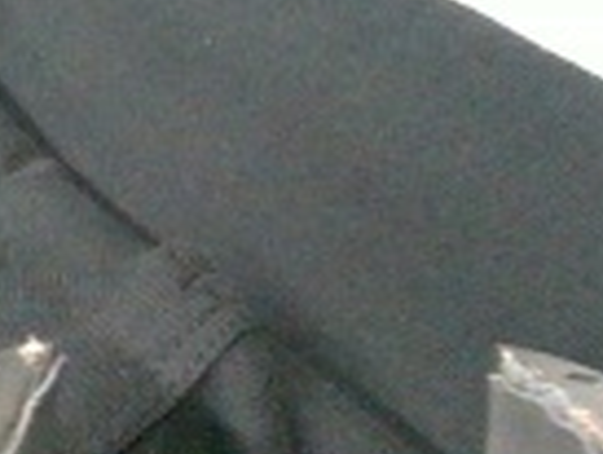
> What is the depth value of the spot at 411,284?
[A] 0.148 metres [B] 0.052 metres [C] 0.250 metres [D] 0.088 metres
[A]
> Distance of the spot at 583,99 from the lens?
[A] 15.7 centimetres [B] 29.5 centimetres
[A]
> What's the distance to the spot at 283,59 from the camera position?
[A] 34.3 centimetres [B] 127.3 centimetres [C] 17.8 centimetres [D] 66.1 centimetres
[C]
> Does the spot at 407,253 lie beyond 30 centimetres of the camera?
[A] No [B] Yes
[A]
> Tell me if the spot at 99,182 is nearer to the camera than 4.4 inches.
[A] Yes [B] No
[B]
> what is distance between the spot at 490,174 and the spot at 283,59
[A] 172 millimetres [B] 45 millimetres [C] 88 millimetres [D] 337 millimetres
[B]
